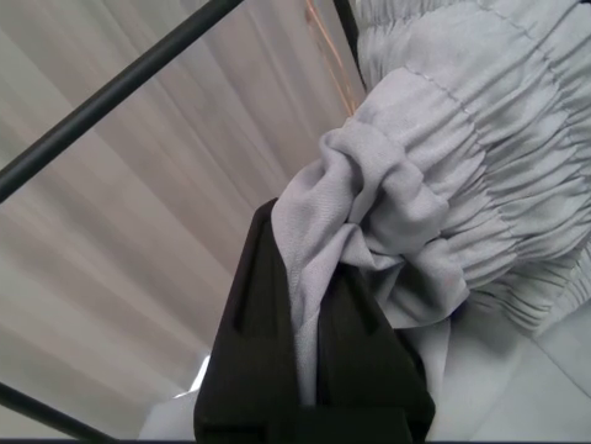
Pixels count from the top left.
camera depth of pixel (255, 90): 1.276 m.
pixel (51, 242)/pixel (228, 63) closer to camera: Pixel (51, 242).
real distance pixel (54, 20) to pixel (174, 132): 0.390 m.
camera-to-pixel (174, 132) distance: 1.119 m.
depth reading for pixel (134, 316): 1.196 m.
